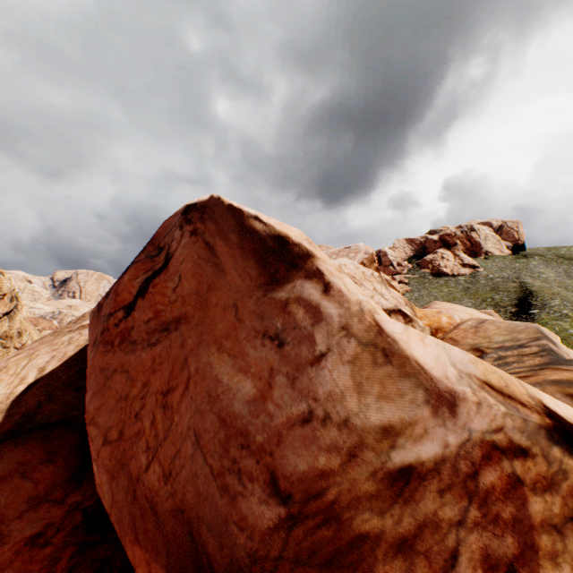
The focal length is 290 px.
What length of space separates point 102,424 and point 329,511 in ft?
19.5

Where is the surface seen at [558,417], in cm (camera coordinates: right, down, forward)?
(393, 190, 414)

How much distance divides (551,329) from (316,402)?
185 feet

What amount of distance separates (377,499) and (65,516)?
914 centimetres

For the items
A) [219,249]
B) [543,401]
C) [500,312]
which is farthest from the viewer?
[500,312]

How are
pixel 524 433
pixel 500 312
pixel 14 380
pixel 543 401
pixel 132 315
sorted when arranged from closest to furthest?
pixel 524 433 < pixel 543 401 < pixel 132 315 < pixel 14 380 < pixel 500 312

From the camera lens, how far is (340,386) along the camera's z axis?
4.30 meters

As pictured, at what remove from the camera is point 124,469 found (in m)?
6.49

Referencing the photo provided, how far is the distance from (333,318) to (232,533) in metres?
3.50

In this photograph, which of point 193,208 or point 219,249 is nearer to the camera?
point 219,249

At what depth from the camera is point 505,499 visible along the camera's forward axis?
378cm

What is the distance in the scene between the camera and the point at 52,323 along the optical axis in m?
74.1

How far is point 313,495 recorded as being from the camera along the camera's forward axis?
3965 mm

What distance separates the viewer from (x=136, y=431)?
646cm

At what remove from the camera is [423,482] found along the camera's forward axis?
12.5 feet

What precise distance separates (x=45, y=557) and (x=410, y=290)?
257 feet

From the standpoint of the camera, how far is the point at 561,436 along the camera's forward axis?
3.95 metres

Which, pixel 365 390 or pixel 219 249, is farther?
pixel 219 249

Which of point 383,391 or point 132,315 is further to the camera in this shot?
point 132,315

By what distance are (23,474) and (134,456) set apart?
4.13 metres

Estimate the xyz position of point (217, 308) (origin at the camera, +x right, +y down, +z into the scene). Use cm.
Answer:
(-138, 44, 571)

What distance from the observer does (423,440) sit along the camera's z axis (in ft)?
12.8

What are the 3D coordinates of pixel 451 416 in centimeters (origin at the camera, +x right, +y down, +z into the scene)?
(225, 178, 390)
